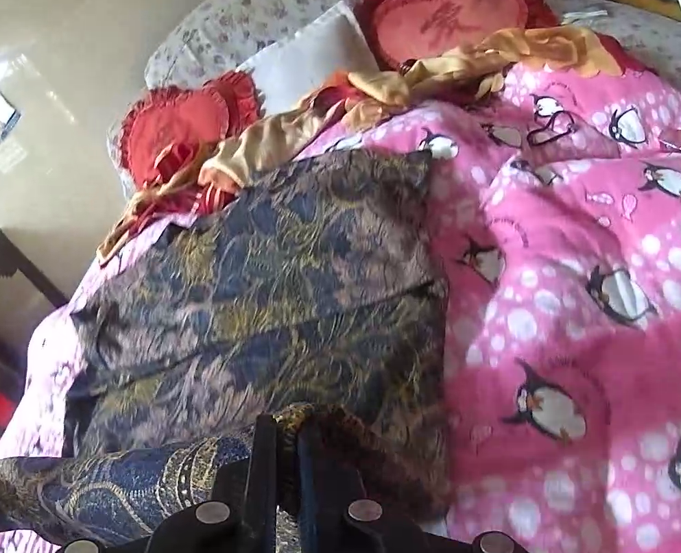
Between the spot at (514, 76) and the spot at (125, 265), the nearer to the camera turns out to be the spot at (514, 76).
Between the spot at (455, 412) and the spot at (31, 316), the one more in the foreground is the spot at (455, 412).
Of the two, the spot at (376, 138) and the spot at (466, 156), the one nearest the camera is the spot at (466, 156).
